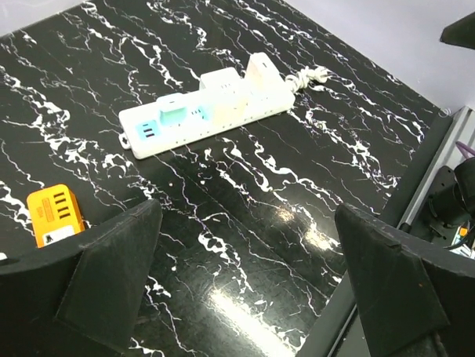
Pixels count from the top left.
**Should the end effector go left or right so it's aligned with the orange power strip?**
Left.

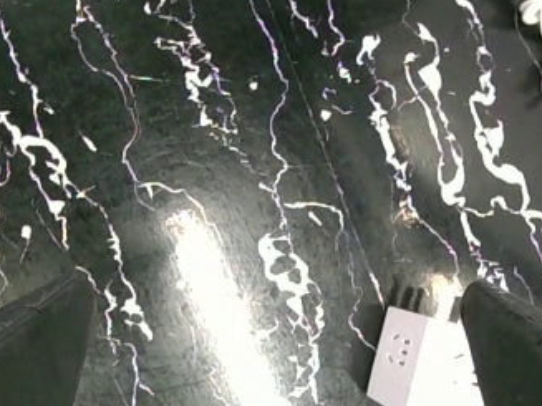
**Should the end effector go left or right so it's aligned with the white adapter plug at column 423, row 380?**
Right.

